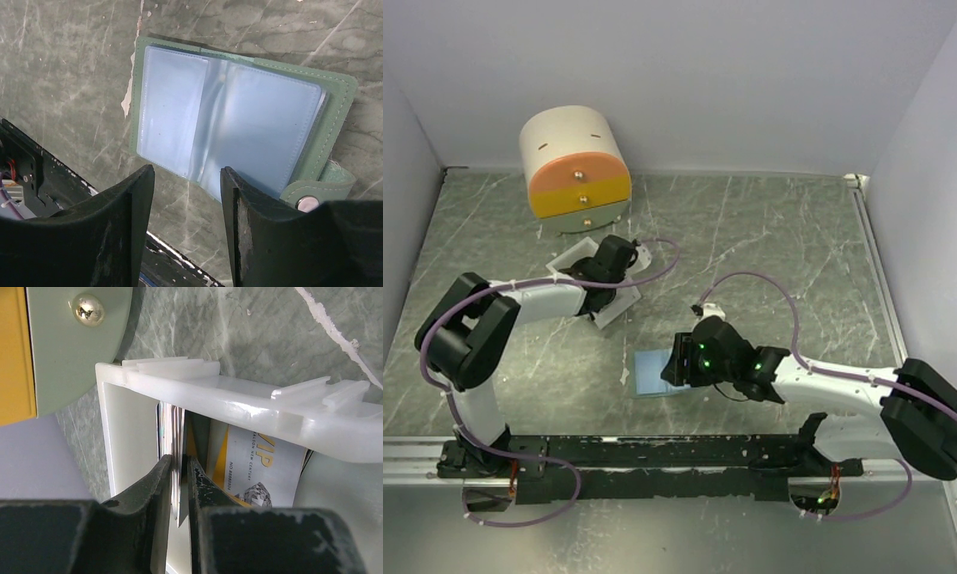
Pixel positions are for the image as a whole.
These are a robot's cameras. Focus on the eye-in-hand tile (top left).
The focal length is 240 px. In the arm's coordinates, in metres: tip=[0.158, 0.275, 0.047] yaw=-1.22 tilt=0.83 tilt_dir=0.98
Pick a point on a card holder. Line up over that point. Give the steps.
Card holder: pixel (227, 120)
Where the gripper would land: (213, 157)
Gap right in the image ≈ 0.010 m
Gap up in the image ≈ 0.028 m
Image right, in the arm's axes = (cos(yaw), sin(yaw)) = (cos(-1.22), sin(-1.22)) = (0.344, -0.939)
Image up, in the arm's axes = (-sin(yaw), cos(yaw)) = (0.939, 0.344)
Move = gap right × image right + gap up × image up = 0.010 × (0.344, -0.939) + 0.028 × (0.939, 0.344) = (0.030, 0.000) m
Target = tip + move = (0.158, 0.275) + (0.030, 0.000) = (0.188, 0.275) m
Distance to move = √(0.030² + 0.000²) = 0.030 m
Lined up before moving (within 0.02 m)? 0.030 ≥ 0.02, so no
